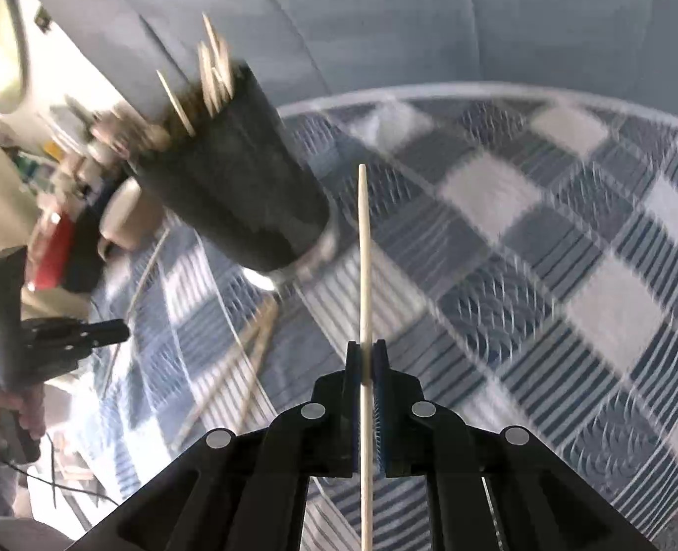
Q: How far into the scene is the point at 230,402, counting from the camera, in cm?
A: 24.3 cm.
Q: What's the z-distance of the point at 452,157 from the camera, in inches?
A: 10.5 in from the camera.
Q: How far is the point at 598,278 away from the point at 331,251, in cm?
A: About 22.8 cm, straight-line.
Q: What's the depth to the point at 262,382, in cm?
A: Looks like 24.0 cm.
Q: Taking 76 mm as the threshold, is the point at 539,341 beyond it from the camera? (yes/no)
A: Yes
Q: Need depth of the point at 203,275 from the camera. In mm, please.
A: Roughly 322 mm from the viewpoint.
